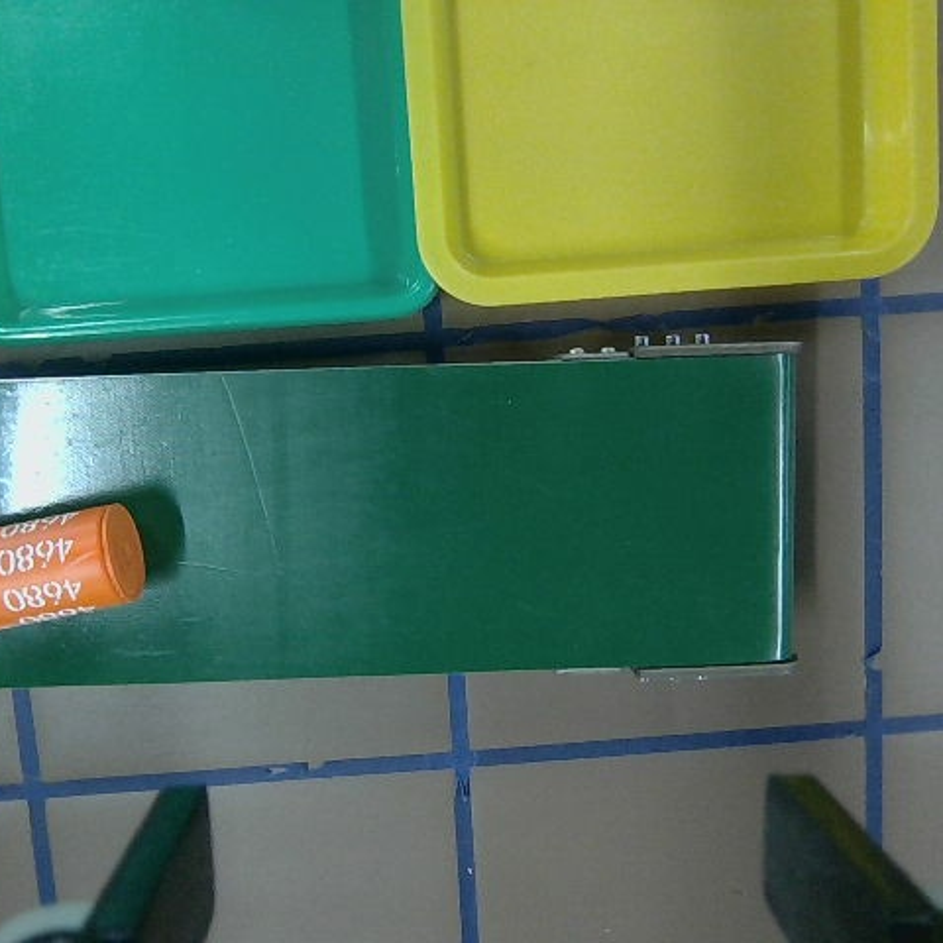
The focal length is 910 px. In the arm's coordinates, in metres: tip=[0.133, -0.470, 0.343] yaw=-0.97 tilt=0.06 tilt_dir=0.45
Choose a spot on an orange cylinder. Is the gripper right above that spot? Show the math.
Orange cylinder: pixel (50, 568)
Going straight down, the gripper lands at: (437, 559)
Gap right in the image ≈ -0.175 m
Gap up in the image ≈ 0.005 m
Image right, in the arm's axes = (cos(yaw), sin(yaw)) = (cos(-0.97), sin(-0.97)) = (0.565, -0.825)
Image up, in the arm's axes = (-sin(yaw), cos(yaw)) = (0.825, 0.565)
Move = gap right × image right + gap up × image up = -0.175 × (0.565, -0.825) + 0.005 × (0.825, 0.565) = (-0.095, 0.147) m
Target = tip + move = (0.133, -0.470) + (-0.095, 0.147) = (0.038, -0.323) m
Distance to move = √((-0.095)² + 0.147²) = 0.175 m
Lined up (within 0.02 m)? 0.175 ≥ 0.02, so no
